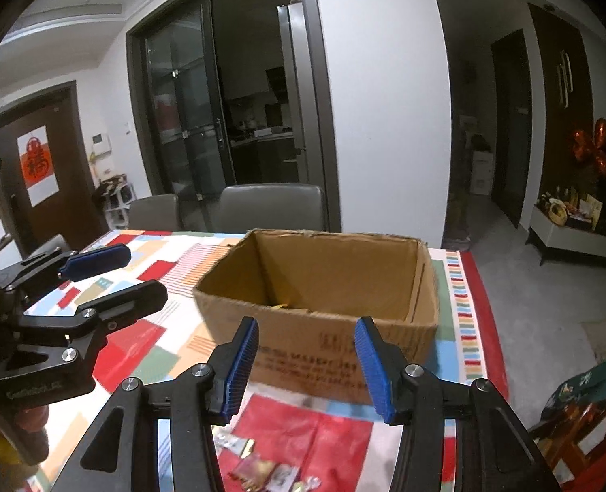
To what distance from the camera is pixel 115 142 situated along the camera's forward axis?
164.3 cm

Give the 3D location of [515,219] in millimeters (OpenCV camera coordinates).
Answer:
(2216, -302, 1900)

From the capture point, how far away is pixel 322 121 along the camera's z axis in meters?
1.153

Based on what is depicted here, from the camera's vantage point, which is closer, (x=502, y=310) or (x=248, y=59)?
(x=502, y=310)

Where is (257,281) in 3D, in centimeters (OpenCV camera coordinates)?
(-6.8, 5.2, 36.5)

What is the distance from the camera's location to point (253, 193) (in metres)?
0.728

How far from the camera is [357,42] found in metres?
0.870

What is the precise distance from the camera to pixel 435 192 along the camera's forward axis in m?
1.136

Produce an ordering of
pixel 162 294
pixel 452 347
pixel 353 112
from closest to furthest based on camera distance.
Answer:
pixel 162 294 < pixel 452 347 < pixel 353 112

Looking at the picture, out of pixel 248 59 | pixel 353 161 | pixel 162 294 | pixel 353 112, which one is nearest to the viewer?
pixel 162 294

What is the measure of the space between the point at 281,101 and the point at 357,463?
3925 mm

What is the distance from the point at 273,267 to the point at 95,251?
25.5 cm

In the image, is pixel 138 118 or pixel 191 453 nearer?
pixel 191 453

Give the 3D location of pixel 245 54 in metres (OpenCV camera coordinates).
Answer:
(-0.838, -2.798, 2.769)

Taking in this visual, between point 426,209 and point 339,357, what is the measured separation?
3.985 feet

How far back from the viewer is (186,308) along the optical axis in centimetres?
43.8

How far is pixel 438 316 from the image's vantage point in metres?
0.165

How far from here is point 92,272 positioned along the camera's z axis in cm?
13.1

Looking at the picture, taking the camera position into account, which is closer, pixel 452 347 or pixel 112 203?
pixel 452 347

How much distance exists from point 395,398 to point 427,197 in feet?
4.255

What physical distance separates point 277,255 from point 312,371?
0.173 m

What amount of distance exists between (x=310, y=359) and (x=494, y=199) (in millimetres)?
3391

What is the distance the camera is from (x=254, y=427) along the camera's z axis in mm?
236
